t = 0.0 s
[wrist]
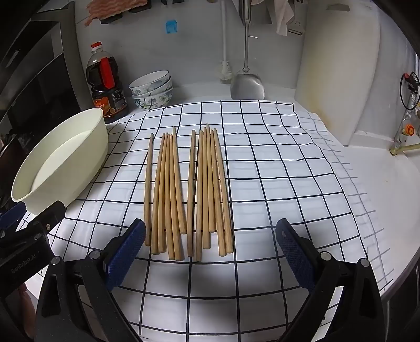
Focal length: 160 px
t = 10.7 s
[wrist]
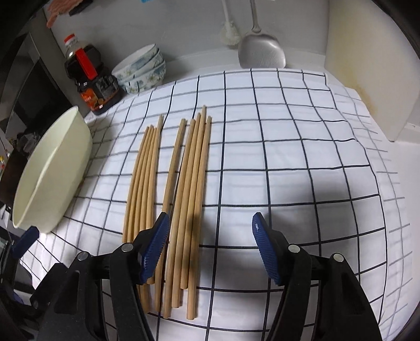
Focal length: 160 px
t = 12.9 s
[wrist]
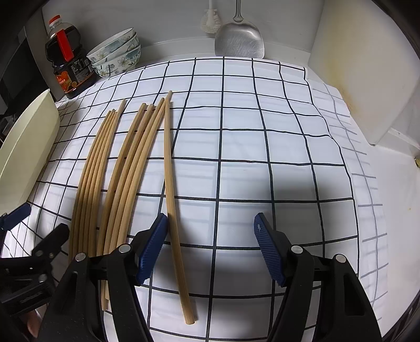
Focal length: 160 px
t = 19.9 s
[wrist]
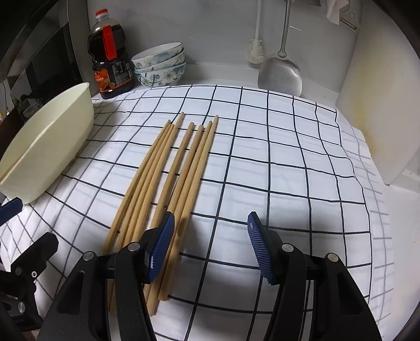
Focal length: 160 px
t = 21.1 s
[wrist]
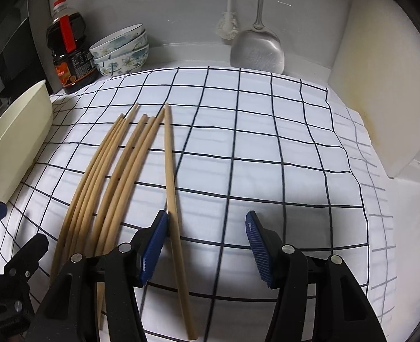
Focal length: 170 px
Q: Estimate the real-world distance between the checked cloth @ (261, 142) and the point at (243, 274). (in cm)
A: 12.5
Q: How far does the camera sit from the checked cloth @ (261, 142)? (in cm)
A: 16.9
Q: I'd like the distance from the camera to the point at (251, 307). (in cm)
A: 8.6
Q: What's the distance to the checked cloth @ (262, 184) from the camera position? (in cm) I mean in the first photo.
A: 22.3
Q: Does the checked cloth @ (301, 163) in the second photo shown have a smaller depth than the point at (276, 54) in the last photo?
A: Yes
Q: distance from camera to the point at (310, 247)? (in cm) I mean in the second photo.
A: 11.3
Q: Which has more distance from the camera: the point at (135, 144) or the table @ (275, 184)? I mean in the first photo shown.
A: point at (135, 144)
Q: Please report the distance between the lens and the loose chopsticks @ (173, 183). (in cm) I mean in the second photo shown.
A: 17.3
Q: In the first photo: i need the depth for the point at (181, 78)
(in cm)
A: 42.3
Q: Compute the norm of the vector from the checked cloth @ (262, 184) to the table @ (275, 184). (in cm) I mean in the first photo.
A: 2.1
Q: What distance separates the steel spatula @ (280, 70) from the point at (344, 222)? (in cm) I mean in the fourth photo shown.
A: 27.6
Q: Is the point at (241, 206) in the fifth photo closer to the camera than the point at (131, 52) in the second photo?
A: Yes
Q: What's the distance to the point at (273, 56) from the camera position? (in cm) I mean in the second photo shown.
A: 22.4
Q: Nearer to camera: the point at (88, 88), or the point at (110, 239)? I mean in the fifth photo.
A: point at (110, 239)
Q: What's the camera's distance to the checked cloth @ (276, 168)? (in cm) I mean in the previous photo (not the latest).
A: 17.5
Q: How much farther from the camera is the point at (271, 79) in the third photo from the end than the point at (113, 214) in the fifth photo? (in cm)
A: 8.2
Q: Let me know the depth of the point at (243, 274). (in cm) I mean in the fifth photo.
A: 10.1
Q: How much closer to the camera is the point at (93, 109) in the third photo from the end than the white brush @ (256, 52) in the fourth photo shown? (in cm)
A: 6.3
